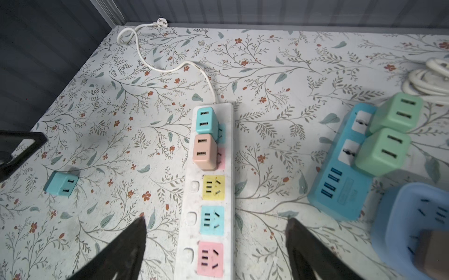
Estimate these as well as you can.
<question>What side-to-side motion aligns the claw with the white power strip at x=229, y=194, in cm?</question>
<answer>Around 2.2 centimeters right.</answer>
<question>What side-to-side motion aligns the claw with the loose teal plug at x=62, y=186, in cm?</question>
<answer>Around 30.6 centimeters left.</answer>
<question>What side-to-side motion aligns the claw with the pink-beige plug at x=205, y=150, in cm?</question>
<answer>Around 1.3 centimeters left.</answer>
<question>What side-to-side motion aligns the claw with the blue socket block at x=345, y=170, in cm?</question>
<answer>Around 17.2 centimeters right.</answer>
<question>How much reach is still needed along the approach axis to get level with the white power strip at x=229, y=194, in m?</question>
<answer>Looks like 0.107 meters.</answer>
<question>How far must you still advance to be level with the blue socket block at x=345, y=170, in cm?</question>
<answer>Around 10.2 centimeters forward.</answer>
